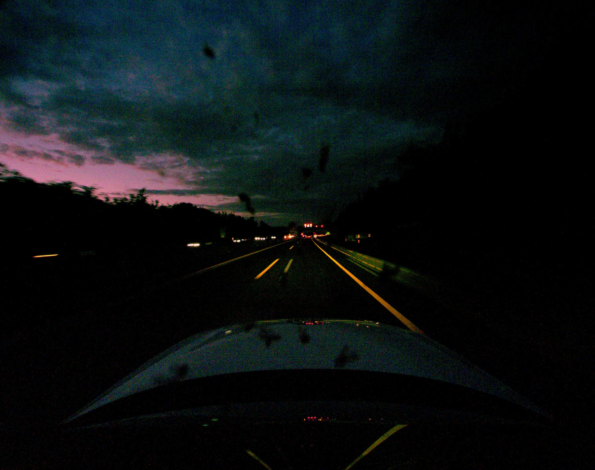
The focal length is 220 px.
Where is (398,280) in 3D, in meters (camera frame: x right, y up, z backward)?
(2.93, -1.40, -6.74)

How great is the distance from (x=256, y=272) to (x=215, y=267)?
2.71 m

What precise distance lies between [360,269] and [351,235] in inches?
1100

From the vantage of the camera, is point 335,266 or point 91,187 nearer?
point 335,266

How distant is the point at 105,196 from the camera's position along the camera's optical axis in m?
51.0

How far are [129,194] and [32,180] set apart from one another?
62.1 ft

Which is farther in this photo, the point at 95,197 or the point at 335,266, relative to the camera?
the point at 95,197

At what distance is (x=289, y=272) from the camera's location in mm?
9303

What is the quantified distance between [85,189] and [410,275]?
2370 inches

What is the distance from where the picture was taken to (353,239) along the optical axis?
121 ft

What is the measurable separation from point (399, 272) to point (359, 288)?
1.42 m

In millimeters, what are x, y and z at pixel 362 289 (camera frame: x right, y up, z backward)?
(1766, -1580, -6423)

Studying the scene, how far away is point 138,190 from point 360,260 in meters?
72.2

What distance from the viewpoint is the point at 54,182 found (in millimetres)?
43124

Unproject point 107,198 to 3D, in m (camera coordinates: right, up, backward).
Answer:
(-44.59, 8.02, -51.13)

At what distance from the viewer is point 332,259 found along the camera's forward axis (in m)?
13.7

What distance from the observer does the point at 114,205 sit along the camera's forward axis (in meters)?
50.2

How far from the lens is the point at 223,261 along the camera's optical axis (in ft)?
43.1

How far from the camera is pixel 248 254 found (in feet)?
59.9

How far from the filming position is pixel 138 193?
2442 inches
